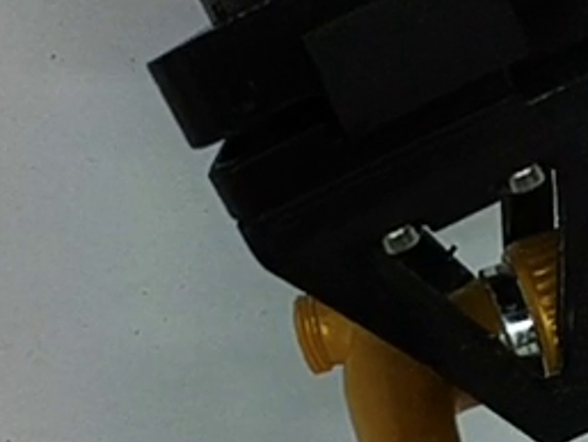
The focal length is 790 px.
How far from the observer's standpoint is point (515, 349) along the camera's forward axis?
144mm

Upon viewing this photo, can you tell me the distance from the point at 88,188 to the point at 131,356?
0.252ft

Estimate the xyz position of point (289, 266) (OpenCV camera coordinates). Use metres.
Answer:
(-0.001, 0.007, 0.119)

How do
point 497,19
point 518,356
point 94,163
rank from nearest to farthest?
point 497,19 → point 518,356 → point 94,163

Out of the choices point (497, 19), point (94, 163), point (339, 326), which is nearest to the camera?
point (497, 19)

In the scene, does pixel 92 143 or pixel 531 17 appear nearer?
pixel 531 17

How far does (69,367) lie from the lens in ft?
1.04

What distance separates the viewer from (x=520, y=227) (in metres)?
0.15

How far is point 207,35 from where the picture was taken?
0.320ft

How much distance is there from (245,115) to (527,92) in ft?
0.13

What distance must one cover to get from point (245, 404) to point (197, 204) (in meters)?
0.10

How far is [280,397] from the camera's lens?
355 millimetres

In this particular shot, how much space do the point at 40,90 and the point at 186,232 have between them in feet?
0.32

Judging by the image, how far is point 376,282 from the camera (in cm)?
12.4

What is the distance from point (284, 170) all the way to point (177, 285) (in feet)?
0.81

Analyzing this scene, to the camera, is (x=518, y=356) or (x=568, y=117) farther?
(x=518, y=356)

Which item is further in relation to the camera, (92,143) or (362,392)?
(92,143)

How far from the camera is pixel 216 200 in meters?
0.38

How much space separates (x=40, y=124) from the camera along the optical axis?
34.8 centimetres

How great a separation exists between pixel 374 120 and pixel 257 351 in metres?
0.27

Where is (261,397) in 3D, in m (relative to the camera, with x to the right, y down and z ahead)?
(-0.016, 0.079, 0.351)

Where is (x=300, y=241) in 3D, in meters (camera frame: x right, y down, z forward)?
(0.001, 0.003, 0.116)

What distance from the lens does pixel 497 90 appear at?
108mm
